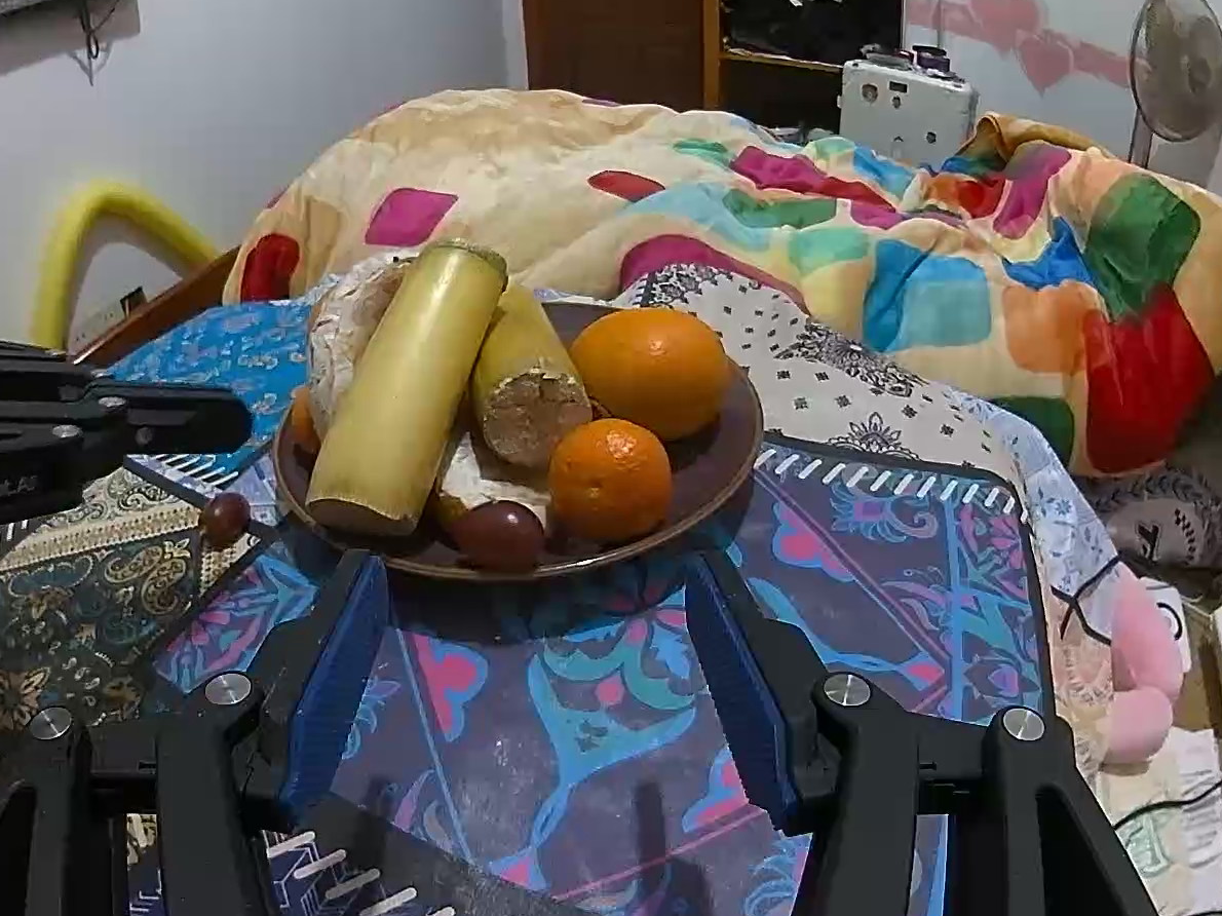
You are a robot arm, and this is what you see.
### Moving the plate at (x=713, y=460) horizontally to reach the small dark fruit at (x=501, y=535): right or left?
left

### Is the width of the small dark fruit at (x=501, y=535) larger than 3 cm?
No.

